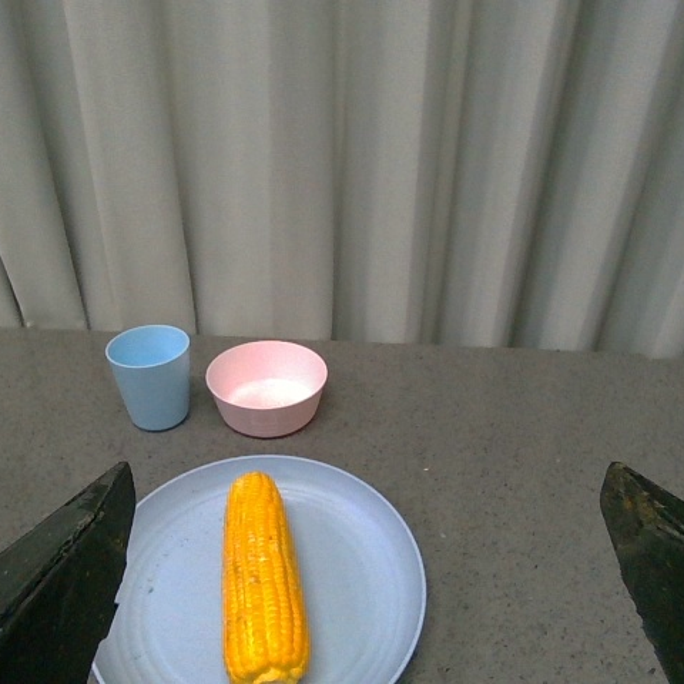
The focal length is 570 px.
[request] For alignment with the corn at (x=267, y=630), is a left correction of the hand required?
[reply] Yes.
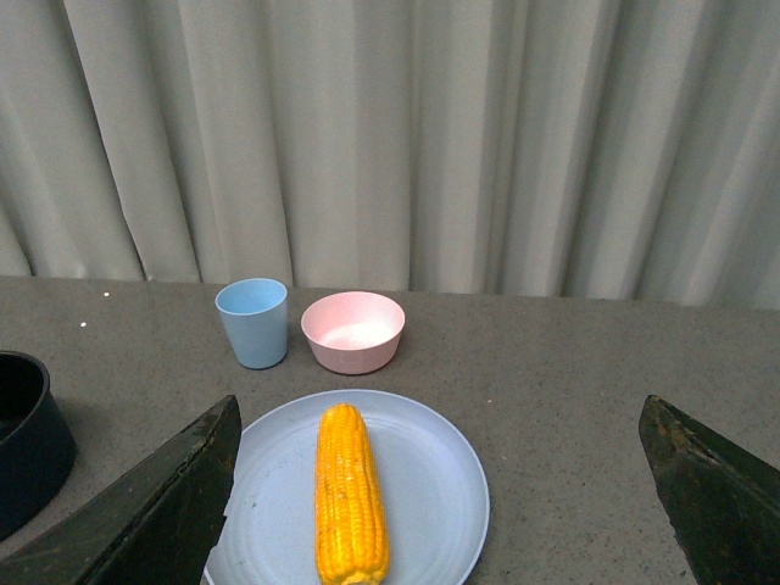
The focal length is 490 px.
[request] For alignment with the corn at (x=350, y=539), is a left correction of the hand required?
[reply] Yes.
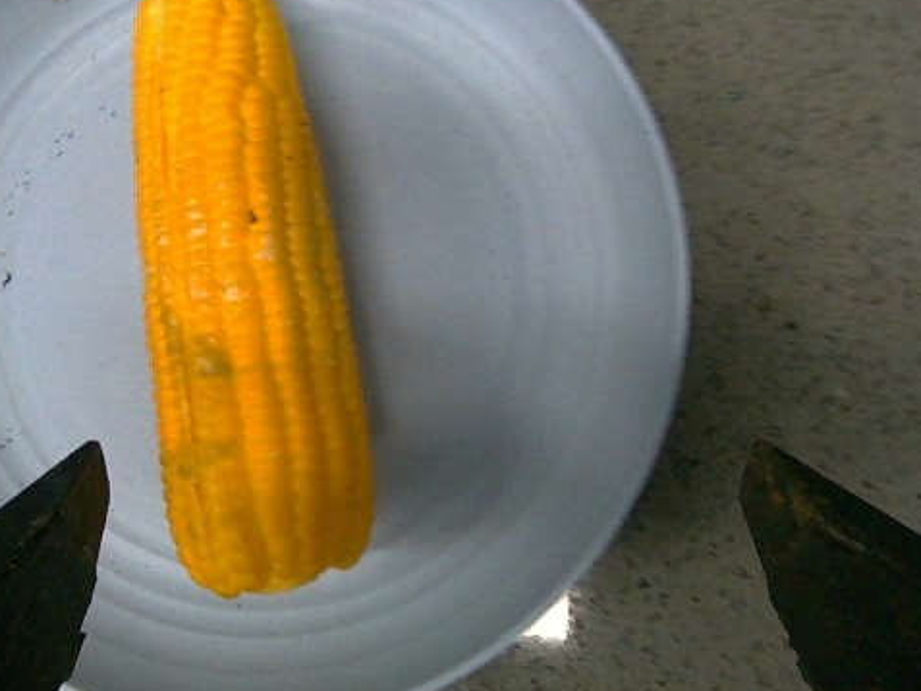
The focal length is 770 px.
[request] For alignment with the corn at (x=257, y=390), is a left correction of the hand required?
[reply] Yes.
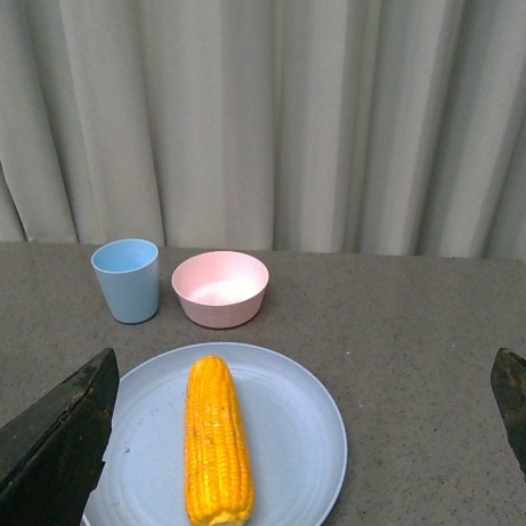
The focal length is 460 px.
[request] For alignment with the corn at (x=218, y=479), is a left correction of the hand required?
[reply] Yes.
